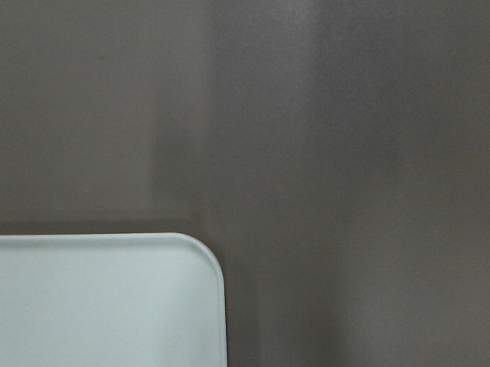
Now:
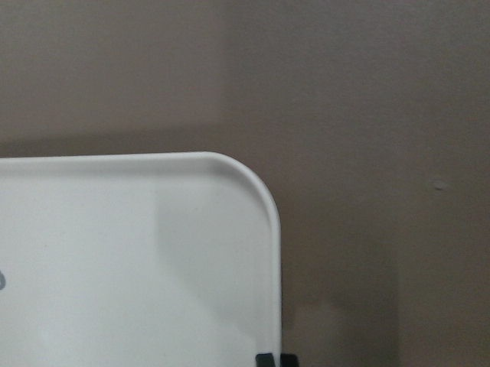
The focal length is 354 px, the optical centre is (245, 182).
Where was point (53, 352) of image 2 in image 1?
out of view
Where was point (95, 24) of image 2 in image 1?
out of view
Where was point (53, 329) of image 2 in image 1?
out of view
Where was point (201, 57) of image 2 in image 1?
out of view
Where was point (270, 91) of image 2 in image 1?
out of view
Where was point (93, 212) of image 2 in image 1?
out of view
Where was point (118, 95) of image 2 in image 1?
out of view
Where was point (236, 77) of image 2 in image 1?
out of view
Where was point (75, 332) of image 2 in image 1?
out of view
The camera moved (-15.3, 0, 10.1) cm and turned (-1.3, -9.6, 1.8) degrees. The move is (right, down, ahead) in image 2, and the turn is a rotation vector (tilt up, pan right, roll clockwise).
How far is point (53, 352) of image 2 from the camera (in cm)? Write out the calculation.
Match in image 1: out of view, so can't triangulate
Estimated depth ≈ 19.9 cm
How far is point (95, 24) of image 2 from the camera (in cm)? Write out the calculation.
Match in image 1: out of view, so can't triangulate
Estimated depth ≈ 20.9 cm
